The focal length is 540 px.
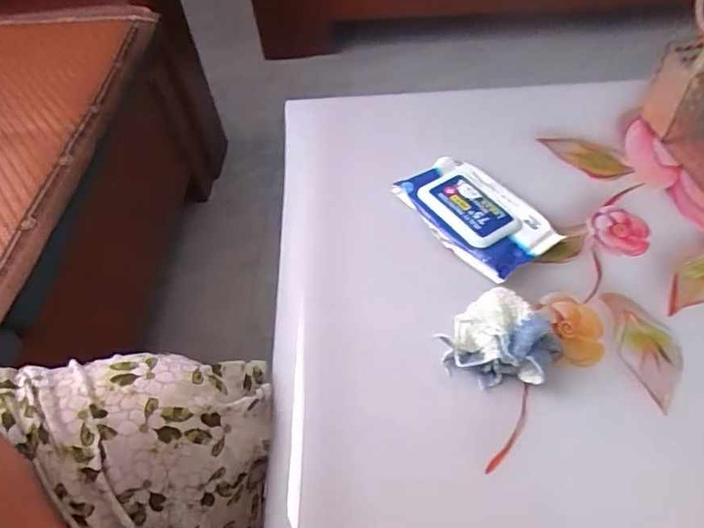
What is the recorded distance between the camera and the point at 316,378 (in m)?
0.825

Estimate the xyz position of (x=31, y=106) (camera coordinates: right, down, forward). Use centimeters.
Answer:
(-44.6, -22.0, 75.8)

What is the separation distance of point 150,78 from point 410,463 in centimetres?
83.8

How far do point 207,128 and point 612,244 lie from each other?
2.831 ft

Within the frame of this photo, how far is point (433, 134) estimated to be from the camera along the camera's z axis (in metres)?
0.728

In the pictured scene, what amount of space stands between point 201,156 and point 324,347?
22.69 inches

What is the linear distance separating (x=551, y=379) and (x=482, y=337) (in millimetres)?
70

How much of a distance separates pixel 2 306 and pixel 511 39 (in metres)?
1.292

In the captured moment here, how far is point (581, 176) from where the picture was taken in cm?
56.7

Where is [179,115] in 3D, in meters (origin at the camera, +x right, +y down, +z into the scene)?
(-0.350, -0.302, 1.097)

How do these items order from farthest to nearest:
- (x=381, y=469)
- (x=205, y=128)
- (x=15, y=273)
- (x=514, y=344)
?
(x=205, y=128)
(x=381, y=469)
(x=15, y=273)
(x=514, y=344)

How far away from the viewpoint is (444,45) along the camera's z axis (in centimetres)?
150.9

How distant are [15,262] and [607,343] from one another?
588 mm

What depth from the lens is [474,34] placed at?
1.437 metres

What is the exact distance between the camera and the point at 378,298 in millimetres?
764

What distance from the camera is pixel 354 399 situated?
816mm

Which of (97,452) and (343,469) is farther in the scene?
(343,469)

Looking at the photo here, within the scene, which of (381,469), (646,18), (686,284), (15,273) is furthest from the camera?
(646,18)

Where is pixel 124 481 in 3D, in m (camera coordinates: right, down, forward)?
(-0.154, 0.148, 0.367)

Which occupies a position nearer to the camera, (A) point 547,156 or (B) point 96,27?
(A) point 547,156

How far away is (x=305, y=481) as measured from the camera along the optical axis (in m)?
0.830

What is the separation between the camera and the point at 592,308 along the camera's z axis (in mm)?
468

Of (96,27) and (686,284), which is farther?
(96,27)
